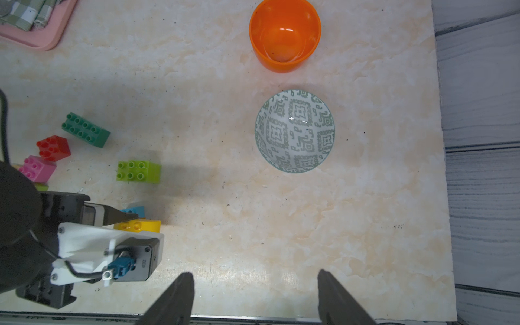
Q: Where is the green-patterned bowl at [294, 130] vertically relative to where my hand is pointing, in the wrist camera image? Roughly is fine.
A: Go 1 cm up.
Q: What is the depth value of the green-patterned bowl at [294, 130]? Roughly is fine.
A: I'd say 30 cm.
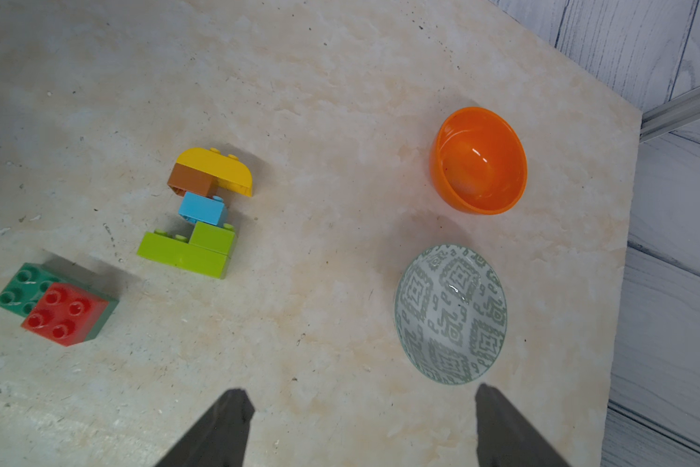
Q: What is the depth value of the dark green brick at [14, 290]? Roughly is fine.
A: I'd say 23 cm.
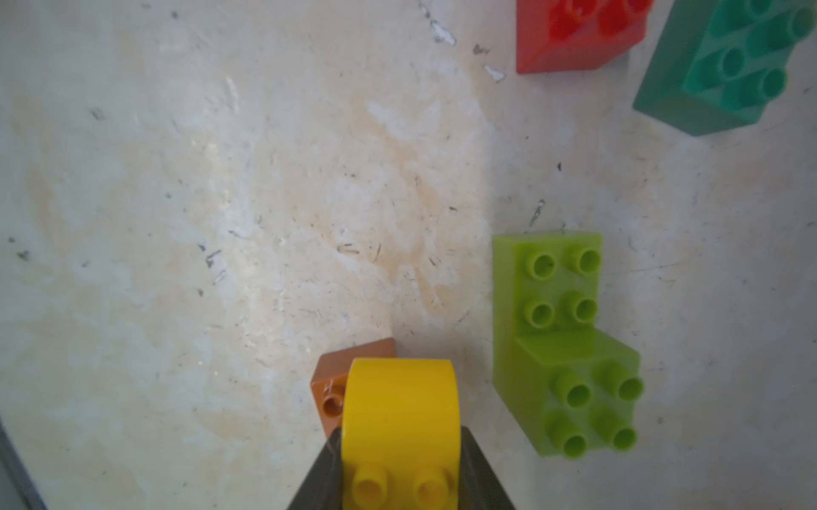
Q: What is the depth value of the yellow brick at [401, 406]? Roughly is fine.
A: I'd say 7 cm.
